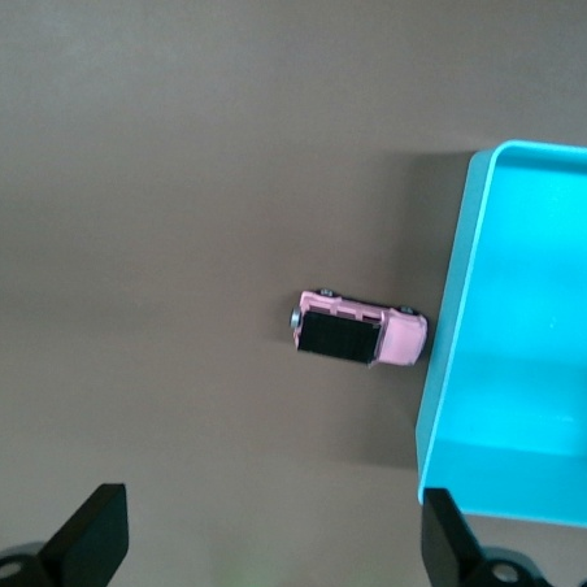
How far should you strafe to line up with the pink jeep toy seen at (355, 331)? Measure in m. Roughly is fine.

For the pink jeep toy seen at (355, 331): 0.05 m right.

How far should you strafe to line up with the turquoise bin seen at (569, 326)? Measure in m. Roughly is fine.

For the turquoise bin seen at (569, 326): 0.24 m right.

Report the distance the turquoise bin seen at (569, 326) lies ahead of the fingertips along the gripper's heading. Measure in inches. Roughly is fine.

Still 11 in.

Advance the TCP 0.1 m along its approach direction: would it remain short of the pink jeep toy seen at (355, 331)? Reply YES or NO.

YES

